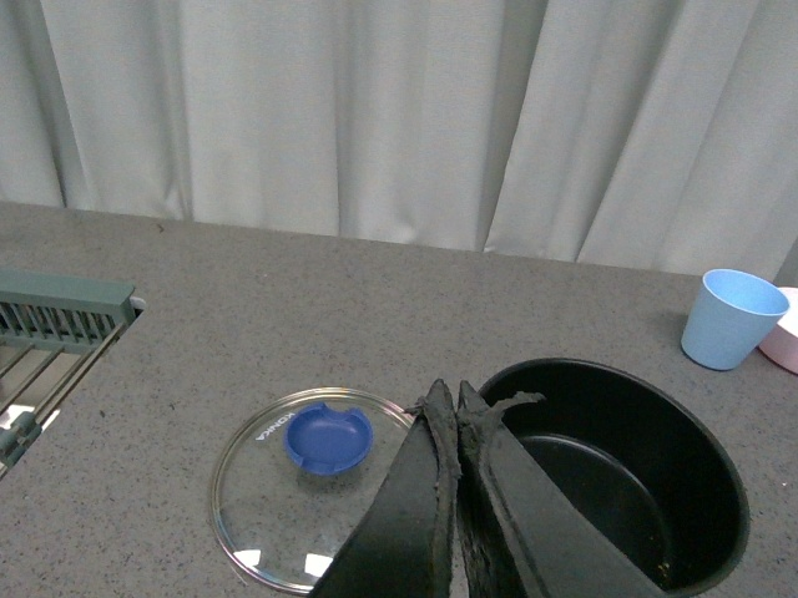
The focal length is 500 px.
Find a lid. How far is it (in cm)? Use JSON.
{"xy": [283, 517], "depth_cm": 34.4}
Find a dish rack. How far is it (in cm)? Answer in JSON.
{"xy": [59, 320], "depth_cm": 56.7}
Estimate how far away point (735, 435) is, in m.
0.440
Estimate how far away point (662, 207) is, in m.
0.605
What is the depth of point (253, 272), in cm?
59.8
